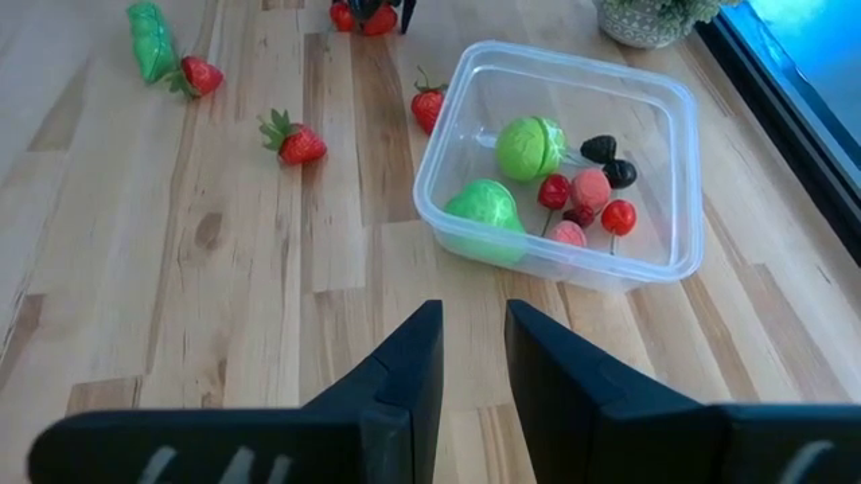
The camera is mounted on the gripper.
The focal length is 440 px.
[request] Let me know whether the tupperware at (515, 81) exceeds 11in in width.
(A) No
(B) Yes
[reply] A
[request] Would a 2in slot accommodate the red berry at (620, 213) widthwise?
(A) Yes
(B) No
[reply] A
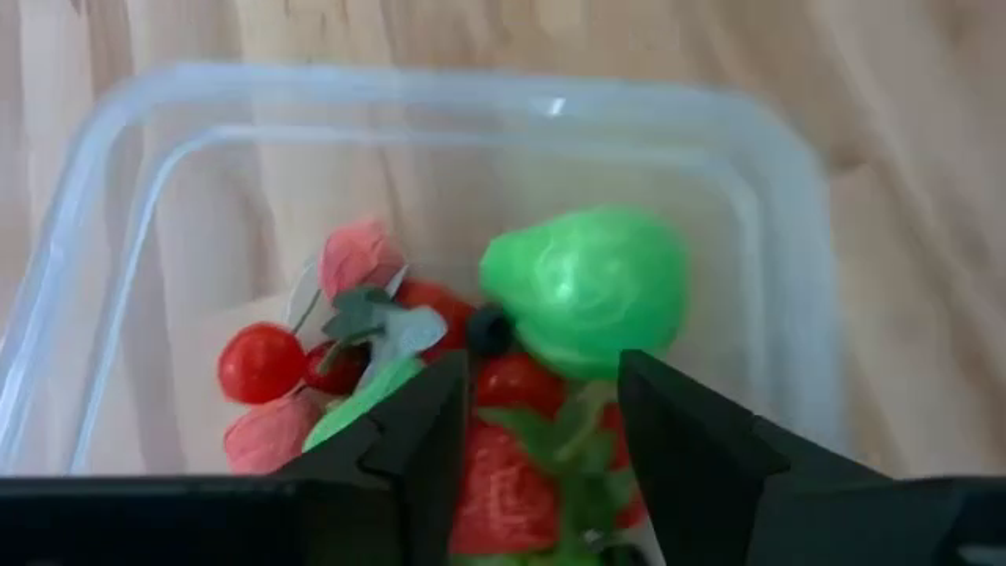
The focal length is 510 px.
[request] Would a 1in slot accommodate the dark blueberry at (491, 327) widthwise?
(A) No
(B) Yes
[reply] B
